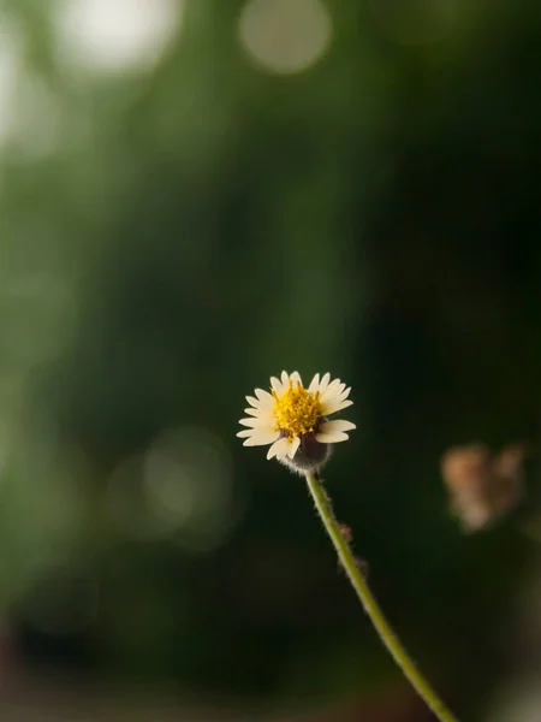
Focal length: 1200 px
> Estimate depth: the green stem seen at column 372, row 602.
128 millimetres.
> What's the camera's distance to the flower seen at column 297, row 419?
143 millimetres.
